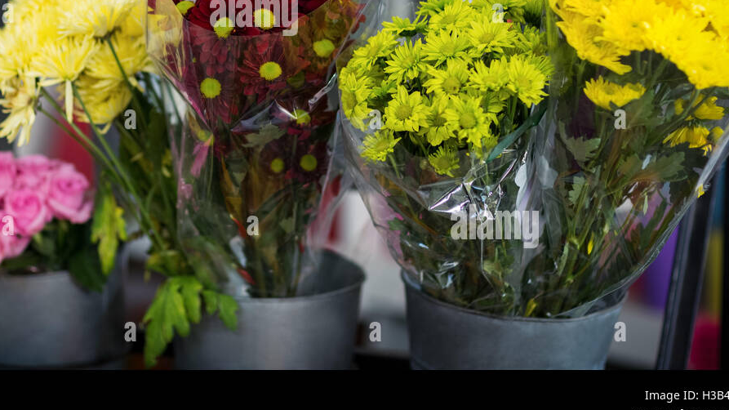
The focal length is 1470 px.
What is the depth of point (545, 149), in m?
1.184
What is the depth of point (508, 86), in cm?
113.5
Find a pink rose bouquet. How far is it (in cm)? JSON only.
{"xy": [15, 220], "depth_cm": 139.3}
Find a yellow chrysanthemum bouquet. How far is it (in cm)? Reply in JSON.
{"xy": [93, 90], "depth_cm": 131.5}
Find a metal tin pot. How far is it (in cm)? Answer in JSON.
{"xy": [504, 339], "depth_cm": 124.3}
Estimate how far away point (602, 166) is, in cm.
116.7
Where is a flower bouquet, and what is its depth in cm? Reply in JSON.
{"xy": [260, 113], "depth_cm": 122.8}
